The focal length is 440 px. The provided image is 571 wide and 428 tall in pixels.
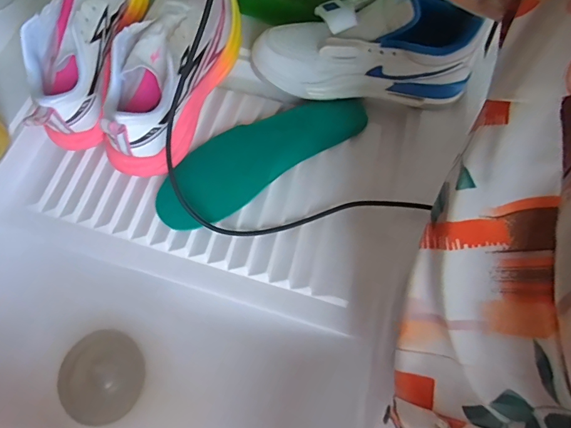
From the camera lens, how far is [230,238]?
1.449ft

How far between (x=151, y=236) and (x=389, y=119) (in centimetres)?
30.3

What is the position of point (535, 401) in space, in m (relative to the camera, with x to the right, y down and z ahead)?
(0.109, 0.082, 0.217)

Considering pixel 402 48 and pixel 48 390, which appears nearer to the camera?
pixel 402 48

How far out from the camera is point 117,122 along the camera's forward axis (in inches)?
15.07

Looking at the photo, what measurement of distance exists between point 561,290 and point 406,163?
286 millimetres

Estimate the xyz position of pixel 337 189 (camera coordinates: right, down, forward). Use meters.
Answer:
(0.054, -0.028, 0.474)

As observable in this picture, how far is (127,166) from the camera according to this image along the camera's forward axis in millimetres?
436

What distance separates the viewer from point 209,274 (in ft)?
1.457

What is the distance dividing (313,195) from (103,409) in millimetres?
391

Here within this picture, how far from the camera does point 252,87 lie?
1.756ft

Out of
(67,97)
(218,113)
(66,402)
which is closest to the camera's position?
(67,97)

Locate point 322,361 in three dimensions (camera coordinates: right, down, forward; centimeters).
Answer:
(3.9, 16.6, 52.4)

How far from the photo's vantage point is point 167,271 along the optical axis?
447mm

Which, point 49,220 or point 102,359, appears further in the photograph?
point 102,359

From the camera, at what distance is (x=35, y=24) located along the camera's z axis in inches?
15.86

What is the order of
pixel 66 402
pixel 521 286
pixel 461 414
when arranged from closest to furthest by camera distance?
1. pixel 521 286
2. pixel 461 414
3. pixel 66 402

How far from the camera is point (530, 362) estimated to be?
22.1cm

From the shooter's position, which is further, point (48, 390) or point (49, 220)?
point (48, 390)

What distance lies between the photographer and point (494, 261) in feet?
0.771

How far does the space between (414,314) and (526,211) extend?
9.6cm

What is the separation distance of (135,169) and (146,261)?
0.317ft

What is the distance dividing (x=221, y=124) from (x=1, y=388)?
414mm
